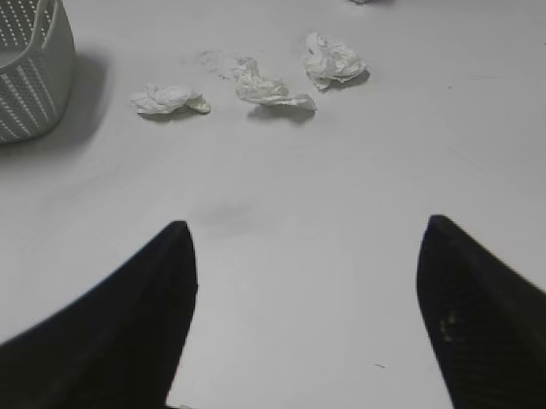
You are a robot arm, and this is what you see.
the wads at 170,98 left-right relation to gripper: left
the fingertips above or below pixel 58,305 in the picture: above
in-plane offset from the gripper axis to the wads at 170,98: left 4.9 inches; down 2.4 inches
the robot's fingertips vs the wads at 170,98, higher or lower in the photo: lower
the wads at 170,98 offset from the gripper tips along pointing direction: 13.1 inches
